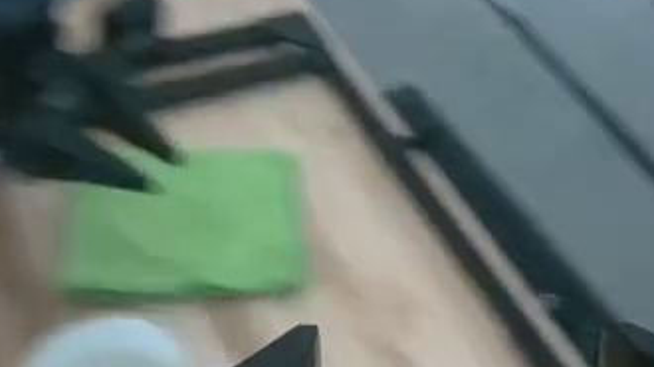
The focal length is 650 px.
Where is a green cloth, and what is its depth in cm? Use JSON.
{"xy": [205, 239], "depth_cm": 53.9}
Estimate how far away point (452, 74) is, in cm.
212.5
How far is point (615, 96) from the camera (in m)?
2.269
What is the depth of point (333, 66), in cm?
69.5
